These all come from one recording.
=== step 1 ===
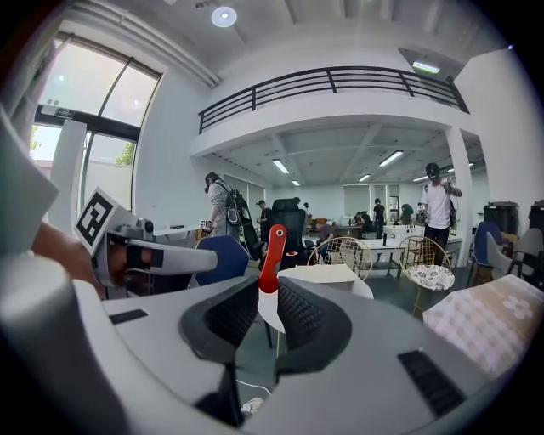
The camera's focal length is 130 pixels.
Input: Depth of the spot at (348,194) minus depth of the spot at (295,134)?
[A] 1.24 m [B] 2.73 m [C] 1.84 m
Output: B
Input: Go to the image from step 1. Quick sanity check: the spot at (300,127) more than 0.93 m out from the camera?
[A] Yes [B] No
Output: A
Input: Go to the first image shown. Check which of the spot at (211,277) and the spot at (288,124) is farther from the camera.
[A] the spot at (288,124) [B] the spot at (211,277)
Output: A
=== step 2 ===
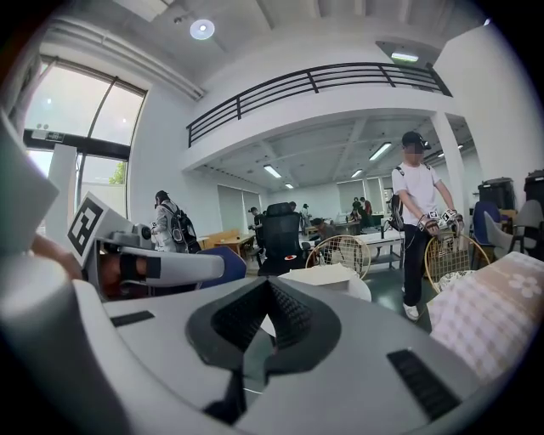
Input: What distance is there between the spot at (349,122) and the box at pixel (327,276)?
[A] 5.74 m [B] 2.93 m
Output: B
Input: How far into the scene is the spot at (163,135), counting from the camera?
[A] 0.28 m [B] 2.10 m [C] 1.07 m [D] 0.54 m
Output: B
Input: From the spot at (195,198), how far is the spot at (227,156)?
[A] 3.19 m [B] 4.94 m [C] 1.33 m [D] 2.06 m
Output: C
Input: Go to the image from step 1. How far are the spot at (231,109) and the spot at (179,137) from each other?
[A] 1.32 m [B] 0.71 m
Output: A
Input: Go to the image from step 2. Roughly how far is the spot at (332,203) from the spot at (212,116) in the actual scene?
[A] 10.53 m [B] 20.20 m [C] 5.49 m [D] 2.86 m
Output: C
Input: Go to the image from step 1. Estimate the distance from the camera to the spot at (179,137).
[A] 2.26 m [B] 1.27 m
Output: A
